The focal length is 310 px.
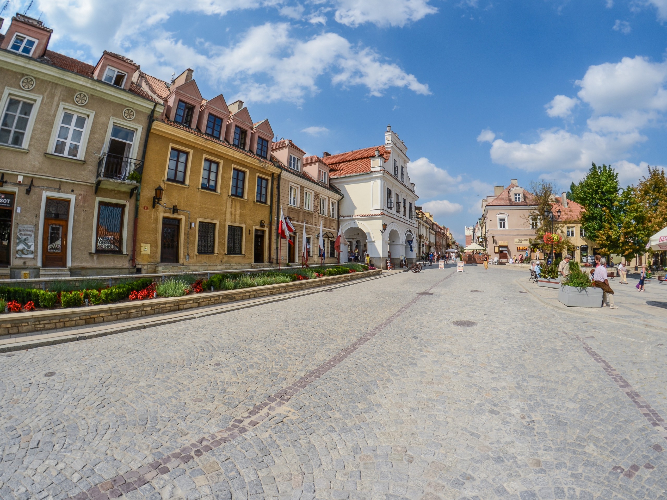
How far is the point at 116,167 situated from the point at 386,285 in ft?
48.7

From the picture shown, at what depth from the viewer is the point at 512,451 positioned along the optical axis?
9.96 feet

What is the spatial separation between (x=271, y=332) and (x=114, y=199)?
36.9 ft

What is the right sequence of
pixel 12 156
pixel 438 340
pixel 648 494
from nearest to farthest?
pixel 648 494
pixel 438 340
pixel 12 156

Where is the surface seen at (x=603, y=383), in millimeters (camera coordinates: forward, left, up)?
(4570, -4028, -1986)

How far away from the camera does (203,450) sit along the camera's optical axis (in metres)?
3.08

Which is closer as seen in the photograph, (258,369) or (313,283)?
(258,369)

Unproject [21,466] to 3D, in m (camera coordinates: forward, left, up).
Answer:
(2.80, 2.85, -1.97)

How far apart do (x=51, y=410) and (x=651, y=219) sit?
38925 millimetres

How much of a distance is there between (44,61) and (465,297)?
1955 centimetres

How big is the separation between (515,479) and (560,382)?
266cm

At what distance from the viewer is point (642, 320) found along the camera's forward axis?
852cm

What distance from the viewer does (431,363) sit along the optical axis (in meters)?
5.36

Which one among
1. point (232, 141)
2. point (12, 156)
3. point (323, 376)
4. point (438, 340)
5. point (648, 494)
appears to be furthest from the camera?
point (232, 141)

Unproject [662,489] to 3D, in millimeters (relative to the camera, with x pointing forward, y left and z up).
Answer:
(2529, -2717, -1975)

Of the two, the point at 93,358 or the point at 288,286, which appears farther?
the point at 288,286

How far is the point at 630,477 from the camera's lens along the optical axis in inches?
105

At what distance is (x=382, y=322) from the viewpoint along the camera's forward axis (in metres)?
8.45

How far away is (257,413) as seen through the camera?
12.3 feet

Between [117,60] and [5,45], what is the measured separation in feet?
11.7

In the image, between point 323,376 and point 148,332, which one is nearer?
point 323,376

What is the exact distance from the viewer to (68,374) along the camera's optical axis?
4867 millimetres

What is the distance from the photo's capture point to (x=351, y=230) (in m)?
34.6
